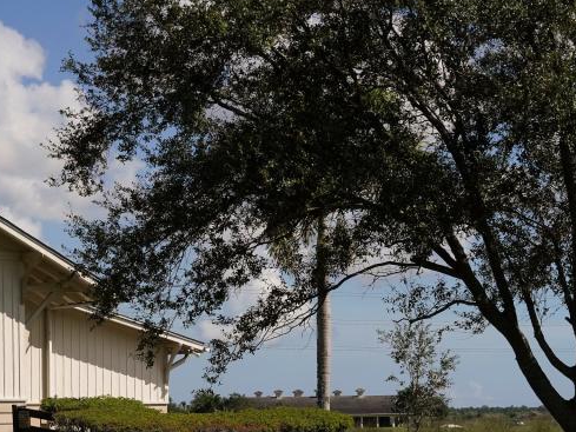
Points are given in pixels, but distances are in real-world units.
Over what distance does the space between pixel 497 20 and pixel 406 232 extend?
267 centimetres

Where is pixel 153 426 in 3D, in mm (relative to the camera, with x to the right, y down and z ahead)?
(-2301, 3621, 22333)

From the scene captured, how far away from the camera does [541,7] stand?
14.9 meters

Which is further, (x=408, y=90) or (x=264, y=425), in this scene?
(x=264, y=425)

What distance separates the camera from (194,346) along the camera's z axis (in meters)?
30.4

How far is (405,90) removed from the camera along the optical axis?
15.5m

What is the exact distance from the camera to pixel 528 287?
1640cm

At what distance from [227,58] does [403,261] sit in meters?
3.39

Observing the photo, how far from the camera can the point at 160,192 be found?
16.7 metres

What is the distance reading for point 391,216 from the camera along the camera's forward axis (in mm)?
15588

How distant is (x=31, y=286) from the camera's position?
90.3ft

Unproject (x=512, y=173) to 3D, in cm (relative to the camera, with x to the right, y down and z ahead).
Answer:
(262, -49, 1558)

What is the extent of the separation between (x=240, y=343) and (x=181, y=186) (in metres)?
2.31

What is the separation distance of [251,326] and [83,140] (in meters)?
3.32

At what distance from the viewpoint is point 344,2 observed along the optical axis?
15650 millimetres

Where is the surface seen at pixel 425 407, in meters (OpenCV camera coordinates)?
(3.83, 5.35, 36.77)

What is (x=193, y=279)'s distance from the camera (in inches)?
664

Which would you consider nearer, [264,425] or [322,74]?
[322,74]

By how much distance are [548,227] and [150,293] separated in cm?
507

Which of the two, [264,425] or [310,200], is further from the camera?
[264,425]

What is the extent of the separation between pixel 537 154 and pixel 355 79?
229 cm
